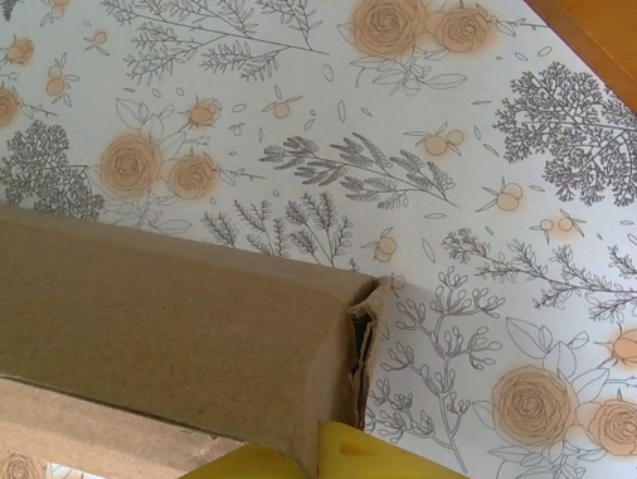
more remote of the surface at (x=161, y=71) and the surface at (x=611, y=453)	surface at (x=161, y=71)
more remote of the surface at (x=112, y=119) and the surface at (x=625, y=409)	surface at (x=112, y=119)
est. distance the surface at (x=607, y=385) to the surface at (x=161, y=71) (centimetres)	30
the surface at (x=545, y=95) depth (centimetres)	26
depth reading for the surface at (x=607, y=385) (centimetres)	24
sensor-to-surface at (x=545, y=376) distance (centimetres)	24
d(the surface at (x=112, y=119), the surface at (x=611, y=453)) (centimetres)	33
